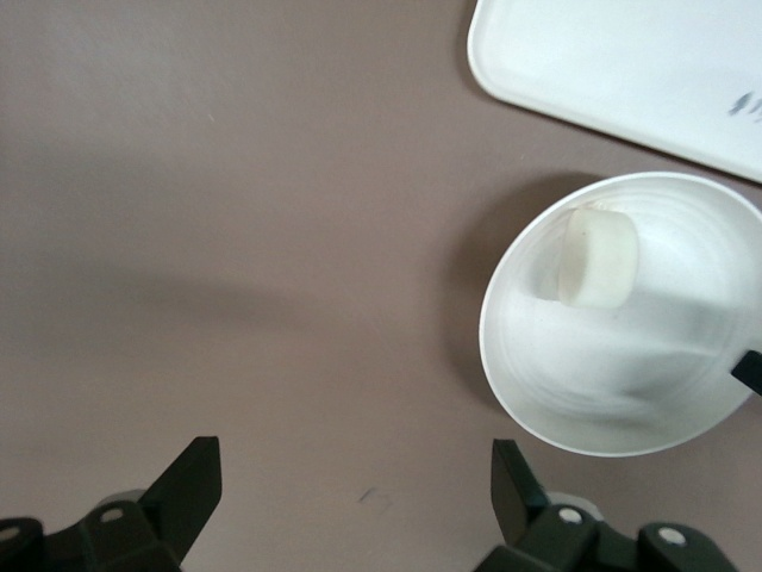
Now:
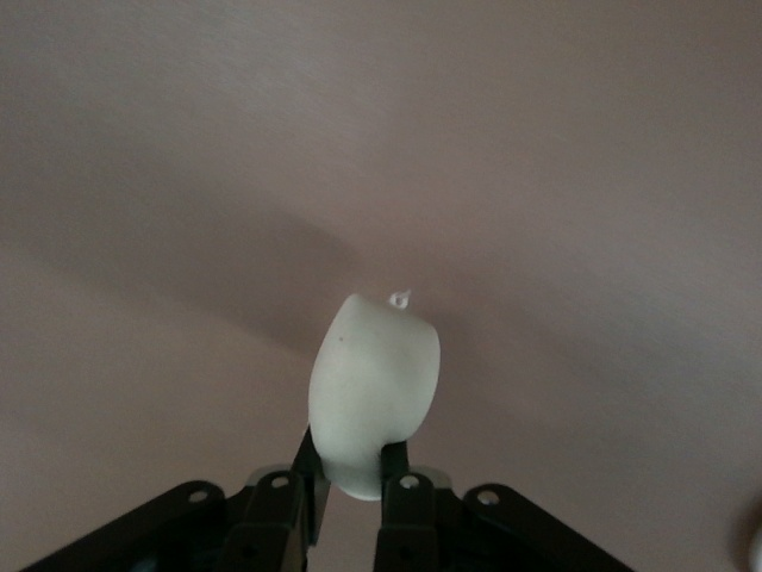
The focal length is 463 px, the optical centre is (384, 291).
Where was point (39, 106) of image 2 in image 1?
out of view
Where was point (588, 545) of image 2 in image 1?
on the gripper
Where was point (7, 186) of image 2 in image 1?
out of view
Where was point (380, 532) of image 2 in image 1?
on the gripper
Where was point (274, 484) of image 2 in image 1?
on the gripper
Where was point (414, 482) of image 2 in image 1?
on the gripper
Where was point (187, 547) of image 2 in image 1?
on the gripper
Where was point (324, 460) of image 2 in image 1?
on the gripper
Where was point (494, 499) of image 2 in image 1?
on the gripper
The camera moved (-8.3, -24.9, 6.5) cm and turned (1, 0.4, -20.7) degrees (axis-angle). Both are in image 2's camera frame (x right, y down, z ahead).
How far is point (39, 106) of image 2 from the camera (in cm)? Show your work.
In image 1: out of view, so can't triangulate
Depth by eye ≈ 20.6 cm
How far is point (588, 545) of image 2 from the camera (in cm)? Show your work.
In image 1: it moves with the camera, so can't triangulate
Depth by eye ≈ 9.4 cm
